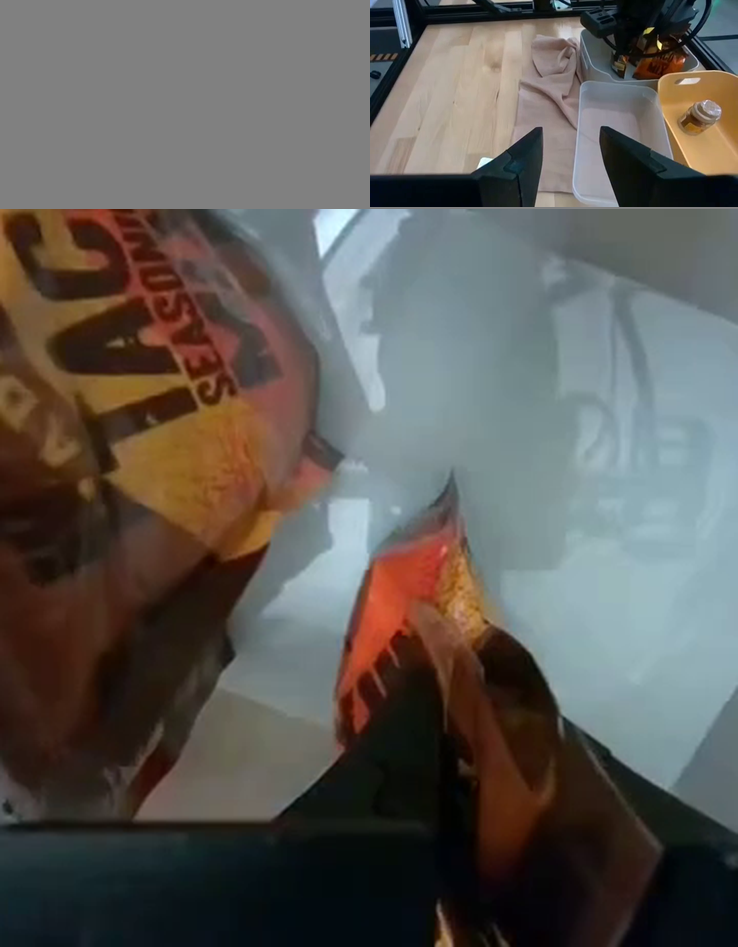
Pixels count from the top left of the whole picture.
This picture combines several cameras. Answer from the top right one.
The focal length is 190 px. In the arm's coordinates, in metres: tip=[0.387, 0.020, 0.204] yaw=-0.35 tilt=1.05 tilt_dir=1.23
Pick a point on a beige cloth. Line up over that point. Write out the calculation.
Beige cloth: pixel (549, 98)
Where the gripper would land: (564, 205)
Error right in the image: about -0.026 m
Error up in the image: about 0.190 m
Image right, in the arm's axes = (cos(yaw), sin(yaw)) = (cos(-0.35), sin(-0.35)) = (0.939, -0.343)
Image up, in the arm's axes = (-sin(yaw), cos(yaw)) = (0.343, 0.939)
Move = error right * image right + error up * image up = -0.026 * (0.939, -0.343) + 0.190 * (0.343, 0.939) = (0.041, 0.187) m
Target = tip + move = (0.387, 0.020) + (0.041, 0.187) = (0.428, 0.207) m
Length of the move = sqrt(0.041^2 + 0.187^2) = 0.191 m
Already lined up (within 0.02 m)? 0.191 >= 0.02, so no
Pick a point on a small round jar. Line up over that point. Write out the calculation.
Small round jar: pixel (699, 116)
Where the gripper would land: (564, 205)
Error right in the image: about 0.222 m
Error up in the image: about 0.117 m
Image right, in the arm's axes = (cos(yaw), sin(yaw)) = (cos(-0.35), sin(-0.35)) = (0.939, -0.343)
Image up, in the arm's axes = (-sin(yaw), cos(yaw)) = (0.343, 0.939)
Move = error right * image right + error up * image up = 0.222 * (0.939, -0.343) + 0.117 * (0.343, 0.939) = (0.249, 0.034) m
Target = tip + move = (0.387, 0.020) + (0.249, 0.034) = (0.636, 0.054) m
Length of the move = sqrt(0.249^2 + 0.034^2) = 0.251 m
Already lined up (within 0.02 m)? 0.251 >= 0.02, so no
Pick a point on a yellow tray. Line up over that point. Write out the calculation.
Yellow tray: pixel (720, 86)
Where the gripper would land: (564, 205)
Error right in the image: about 0.284 m
Error up in the image: about 0.175 m
Image right, in the arm's axes = (cos(yaw), sin(yaw)) = (cos(-0.35), sin(-0.35)) = (0.939, -0.343)
Image up, in the arm's axes = (-sin(yaw), cos(yaw)) = (0.343, 0.939)
Move = error right * image right + error up * image up = 0.284 * (0.939, -0.343) + 0.175 * (0.343, 0.939) = (0.327, 0.067) m
Target = tip + move = (0.387, 0.020) + (0.327, 0.067) = (0.714, 0.087) m
Length of the move = sqrt(0.327^2 + 0.067^2) = 0.334 m
Already lined up (within 0.02 m)? 0.334 >= 0.02, so no
